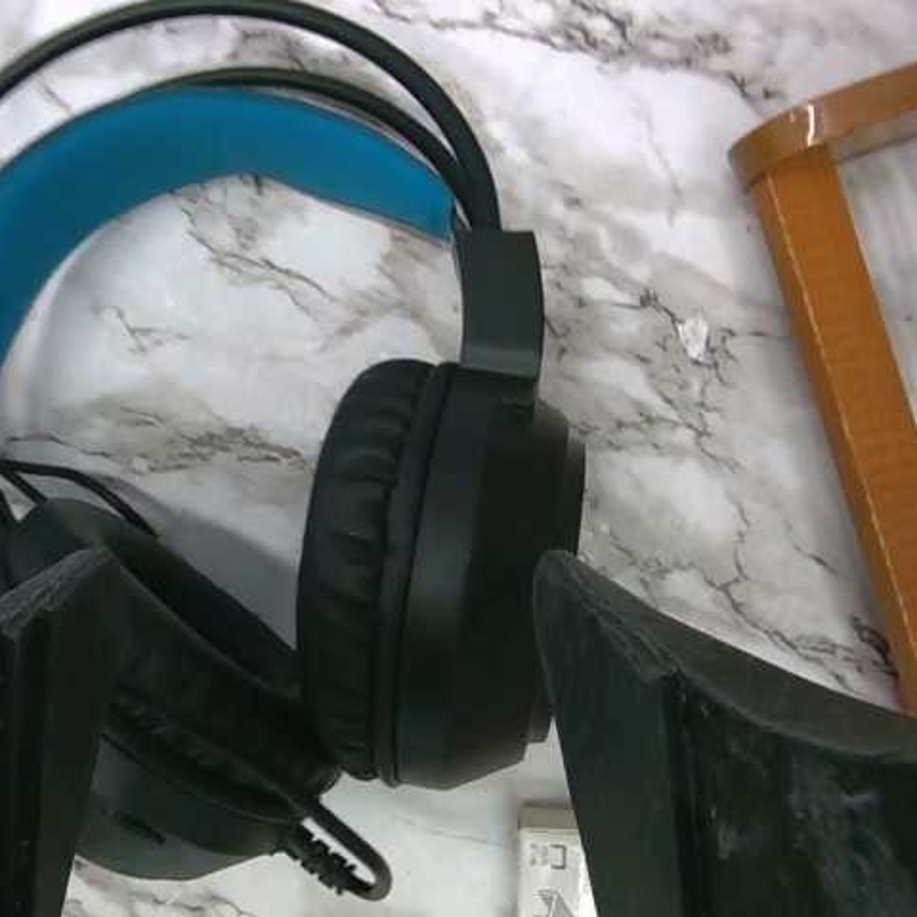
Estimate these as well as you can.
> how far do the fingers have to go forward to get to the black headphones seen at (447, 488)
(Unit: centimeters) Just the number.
1.8
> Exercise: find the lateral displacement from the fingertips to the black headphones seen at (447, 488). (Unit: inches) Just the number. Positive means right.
+0.9
